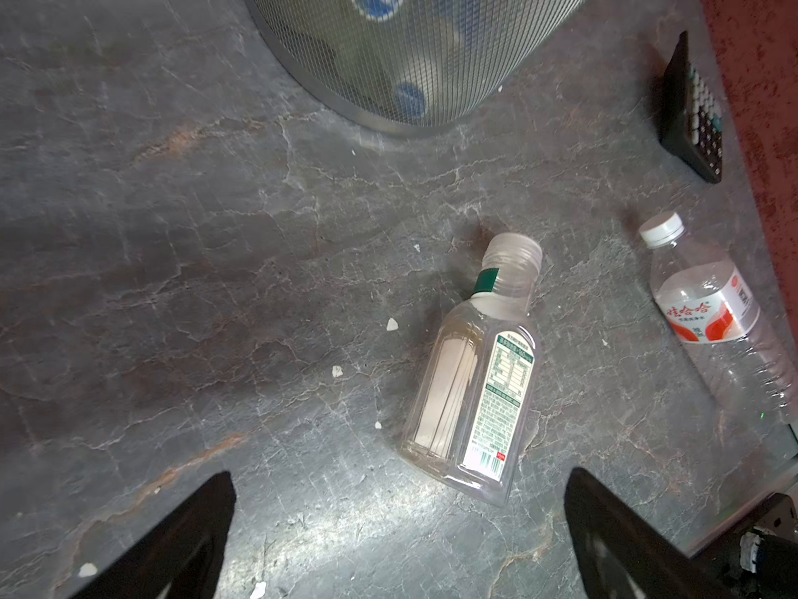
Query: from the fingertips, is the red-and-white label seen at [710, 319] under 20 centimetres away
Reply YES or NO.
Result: NO
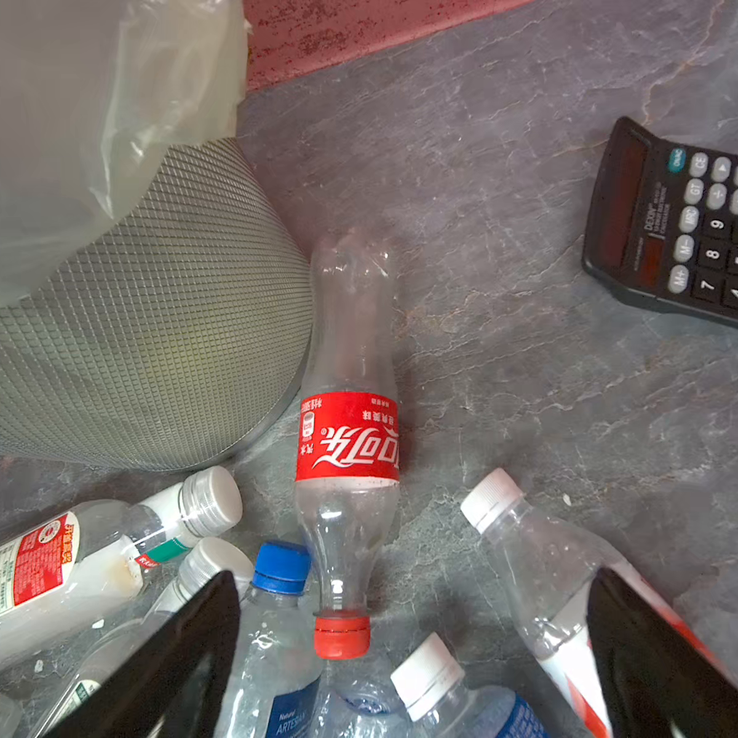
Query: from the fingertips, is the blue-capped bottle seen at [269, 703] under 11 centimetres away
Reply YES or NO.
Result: NO
